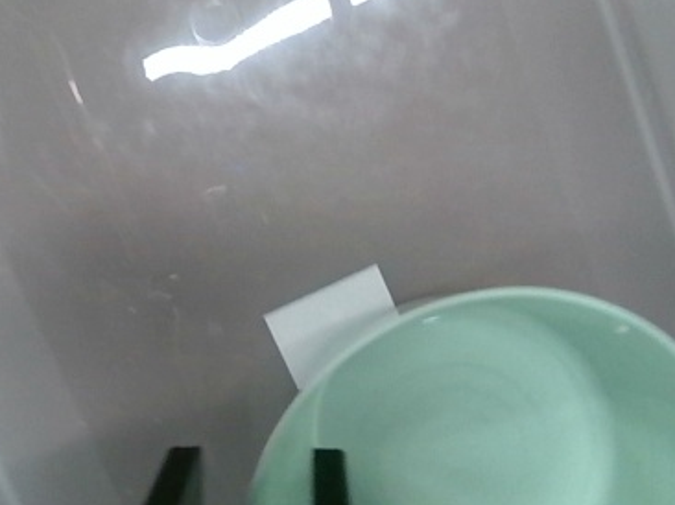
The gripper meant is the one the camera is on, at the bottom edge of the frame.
Prompt: whats the distance to the green bowl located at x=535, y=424 from the gripper fingers
Response: About 9.1cm

